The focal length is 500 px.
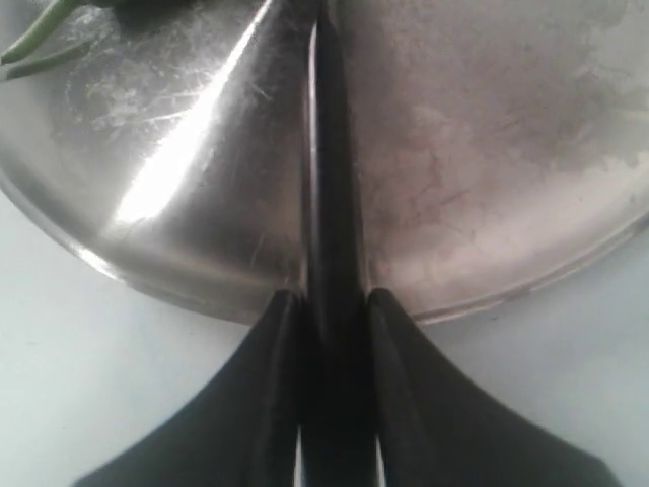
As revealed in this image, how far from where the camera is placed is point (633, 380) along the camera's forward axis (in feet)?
0.432

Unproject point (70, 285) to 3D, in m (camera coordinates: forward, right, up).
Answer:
(0.151, -0.075, -0.019)

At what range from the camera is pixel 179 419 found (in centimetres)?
6.8

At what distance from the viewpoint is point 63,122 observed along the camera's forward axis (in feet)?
0.506

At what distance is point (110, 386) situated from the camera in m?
0.144

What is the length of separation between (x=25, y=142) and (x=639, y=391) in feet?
0.614

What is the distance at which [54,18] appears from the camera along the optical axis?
15.6 centimetres

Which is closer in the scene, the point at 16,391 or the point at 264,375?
the point at 264,375

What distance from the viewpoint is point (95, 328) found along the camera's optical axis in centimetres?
14.7

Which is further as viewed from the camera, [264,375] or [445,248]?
[445,248]

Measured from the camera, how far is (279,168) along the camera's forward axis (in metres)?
0.146

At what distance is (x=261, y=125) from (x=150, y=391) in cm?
8.2

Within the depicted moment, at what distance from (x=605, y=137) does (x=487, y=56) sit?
4.1 cm

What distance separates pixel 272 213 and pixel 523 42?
90 mm

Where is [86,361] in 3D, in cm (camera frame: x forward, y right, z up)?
(14.6, -6.8, -4.1)

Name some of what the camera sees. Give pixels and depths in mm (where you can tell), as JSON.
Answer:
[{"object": "knife", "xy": [327, 152]}, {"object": "plate", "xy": [486, 152], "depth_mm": 146}]

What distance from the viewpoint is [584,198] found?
0.464ft
